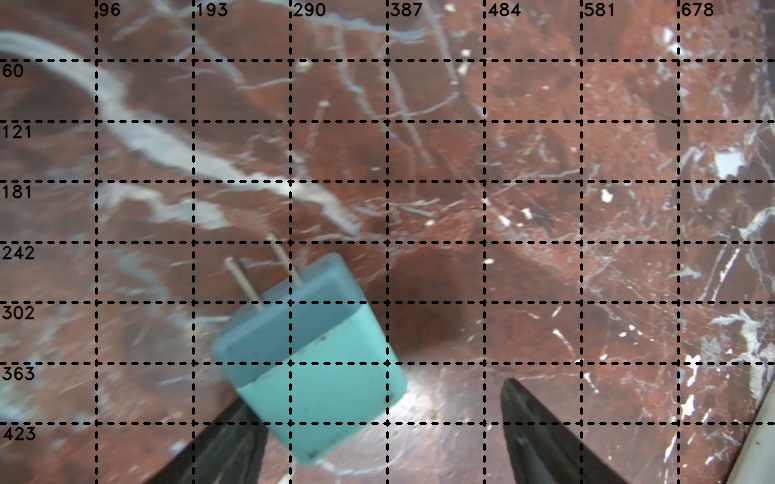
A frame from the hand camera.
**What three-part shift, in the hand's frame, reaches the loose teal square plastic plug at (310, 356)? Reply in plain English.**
Go 20 mm left, 27 mm up and 7 mm back.

